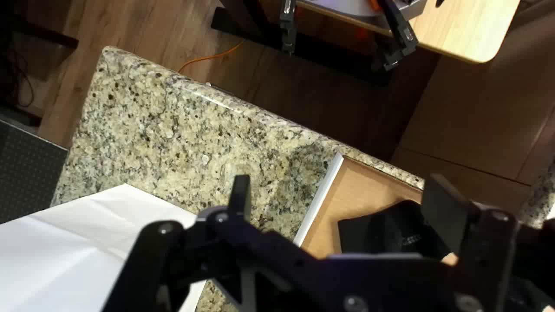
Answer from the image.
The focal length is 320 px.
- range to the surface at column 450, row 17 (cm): 43
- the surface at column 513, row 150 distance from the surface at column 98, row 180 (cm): 63
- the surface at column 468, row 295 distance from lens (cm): 7
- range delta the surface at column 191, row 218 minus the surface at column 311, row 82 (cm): -81
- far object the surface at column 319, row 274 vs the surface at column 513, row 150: surface at column 513, row 150
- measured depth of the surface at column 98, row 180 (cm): 41
